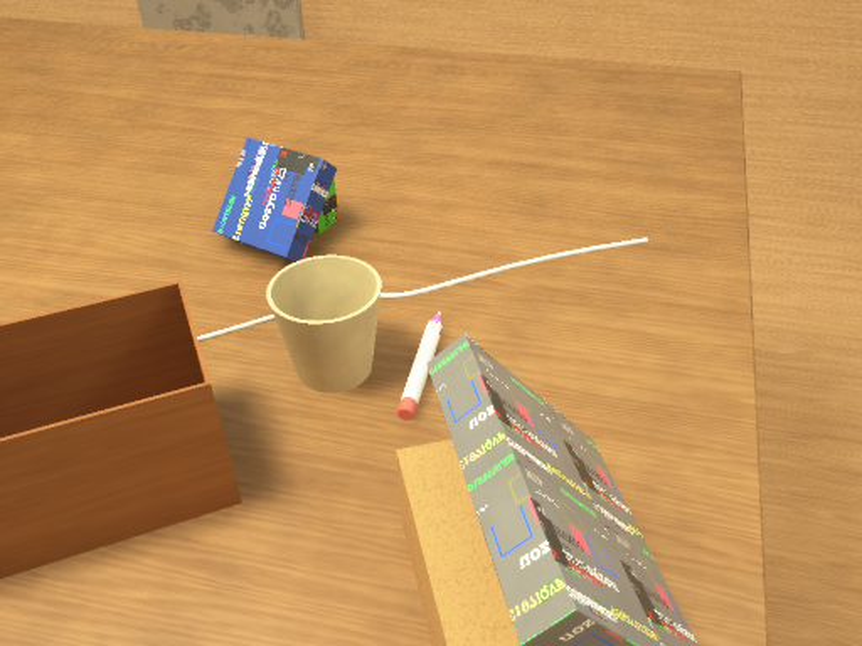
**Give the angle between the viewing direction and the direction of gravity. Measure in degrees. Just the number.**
51

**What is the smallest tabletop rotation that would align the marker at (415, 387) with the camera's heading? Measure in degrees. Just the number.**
14

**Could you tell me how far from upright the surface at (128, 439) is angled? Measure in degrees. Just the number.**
0

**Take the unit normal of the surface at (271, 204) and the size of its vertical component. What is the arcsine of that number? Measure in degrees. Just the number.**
45

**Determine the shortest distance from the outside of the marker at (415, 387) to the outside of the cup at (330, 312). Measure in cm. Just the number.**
3.0

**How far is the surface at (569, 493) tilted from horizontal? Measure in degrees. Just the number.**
52

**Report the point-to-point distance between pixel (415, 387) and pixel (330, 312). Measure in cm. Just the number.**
9.5

